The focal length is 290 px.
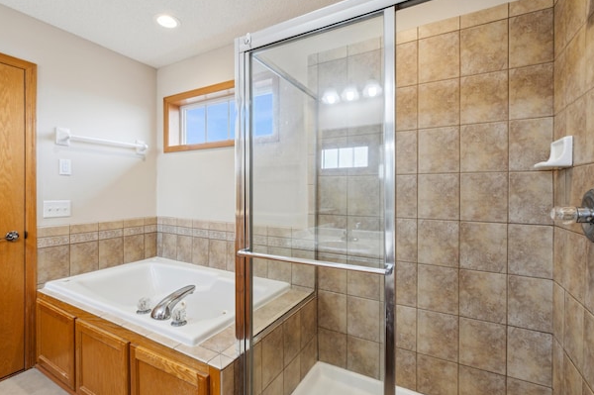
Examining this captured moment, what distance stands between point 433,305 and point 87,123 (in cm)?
293

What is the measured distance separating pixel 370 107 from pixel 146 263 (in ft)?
8.01

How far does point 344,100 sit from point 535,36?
3.53ft

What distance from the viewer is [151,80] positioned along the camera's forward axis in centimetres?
287

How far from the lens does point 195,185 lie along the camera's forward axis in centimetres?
266

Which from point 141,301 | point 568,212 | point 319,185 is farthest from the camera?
point 141,301

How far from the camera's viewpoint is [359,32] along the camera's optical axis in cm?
117

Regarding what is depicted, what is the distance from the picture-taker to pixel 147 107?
111 inches

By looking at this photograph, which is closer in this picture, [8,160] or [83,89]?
[8,160]

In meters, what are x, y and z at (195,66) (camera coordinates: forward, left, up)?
(2.66, 0.95, 1.22)

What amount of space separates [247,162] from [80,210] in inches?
71.5

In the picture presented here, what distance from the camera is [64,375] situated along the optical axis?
5.93 ft

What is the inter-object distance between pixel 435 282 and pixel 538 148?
906 mm

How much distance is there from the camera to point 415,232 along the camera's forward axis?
1.82 m

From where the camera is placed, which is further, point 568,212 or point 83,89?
point 83,89

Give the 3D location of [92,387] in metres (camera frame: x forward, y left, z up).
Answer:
(1.65, 1.19, -1.11)

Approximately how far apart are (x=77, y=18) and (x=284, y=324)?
101 inches

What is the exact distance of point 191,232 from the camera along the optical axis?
2684mm

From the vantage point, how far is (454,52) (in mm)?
1688

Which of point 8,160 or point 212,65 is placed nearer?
point 8,160

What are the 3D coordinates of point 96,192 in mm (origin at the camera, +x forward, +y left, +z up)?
(2428, 1725, 43)

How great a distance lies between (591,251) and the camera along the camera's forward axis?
1.07 m

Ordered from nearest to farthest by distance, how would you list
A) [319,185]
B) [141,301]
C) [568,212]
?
[568,212] < [319,185] < [141,301]
